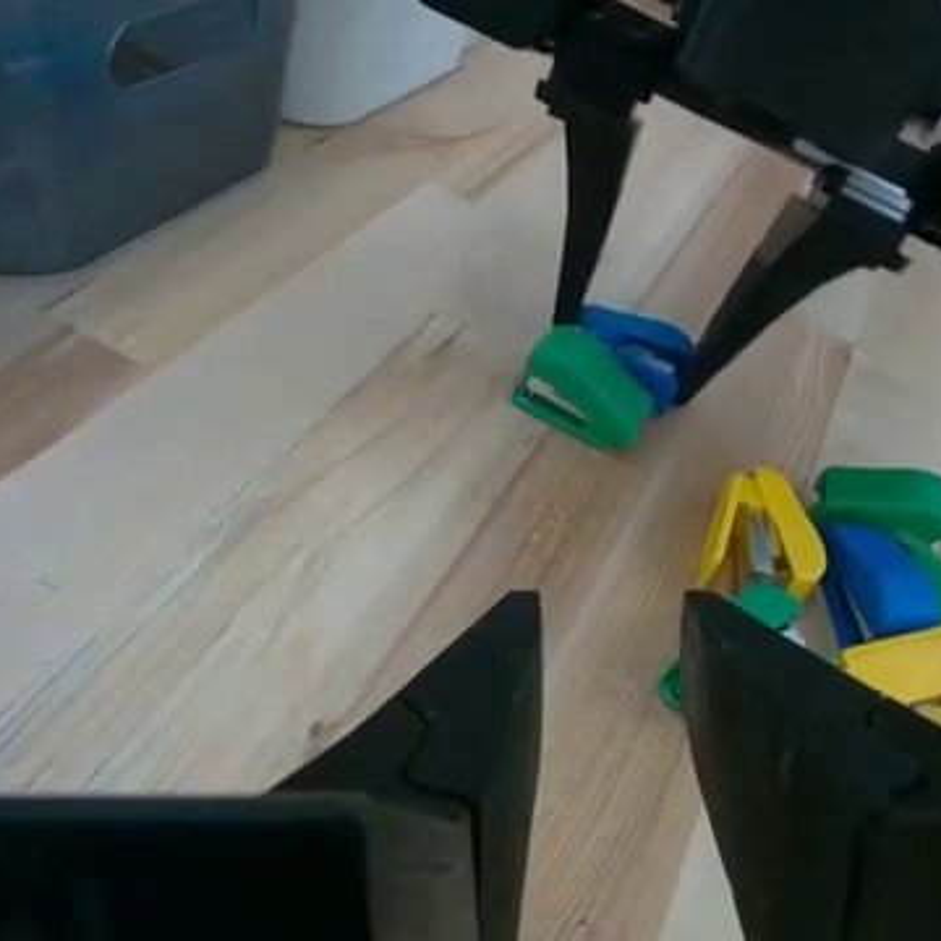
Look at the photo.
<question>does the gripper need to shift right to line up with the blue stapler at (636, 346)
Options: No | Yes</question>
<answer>Yes</answer>
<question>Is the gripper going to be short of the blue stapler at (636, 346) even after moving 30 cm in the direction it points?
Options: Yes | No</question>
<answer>No</answer>
